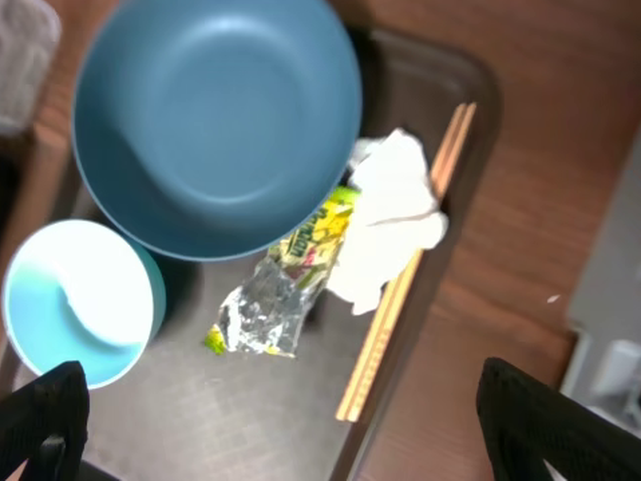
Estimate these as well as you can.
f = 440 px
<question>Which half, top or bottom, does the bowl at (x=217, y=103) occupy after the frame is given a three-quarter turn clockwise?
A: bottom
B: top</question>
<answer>A</answer>
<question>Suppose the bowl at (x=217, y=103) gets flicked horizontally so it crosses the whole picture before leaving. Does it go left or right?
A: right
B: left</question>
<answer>A</answer>
